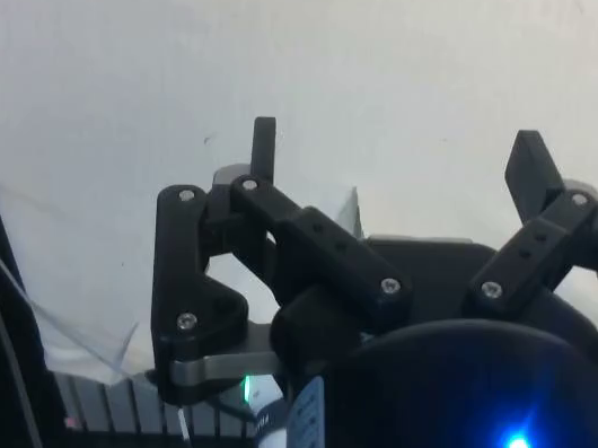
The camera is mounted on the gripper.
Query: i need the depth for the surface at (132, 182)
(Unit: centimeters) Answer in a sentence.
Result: From the lens, the surface at (132, 182) is about 71.2 centimeters away.
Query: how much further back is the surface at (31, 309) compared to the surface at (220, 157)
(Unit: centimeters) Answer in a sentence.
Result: The depth of the surface at (31, 309) minus the depth of the surface at (220, 157) comes out to 18.6 centimeters.
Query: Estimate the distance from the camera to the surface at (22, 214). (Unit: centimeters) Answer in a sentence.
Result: From where the picture was taken, the surface at (22, 214) is about 75.1 centimeters away.
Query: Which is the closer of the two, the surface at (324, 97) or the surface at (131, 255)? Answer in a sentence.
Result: Of the surface at (131, 255) and the surface at (324, 97), the one nearer the lens is the surface at (324, 97).
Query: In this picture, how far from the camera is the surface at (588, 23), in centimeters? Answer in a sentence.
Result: The camera is separated from the surface at (588, 23) by 57.0 centimeters.
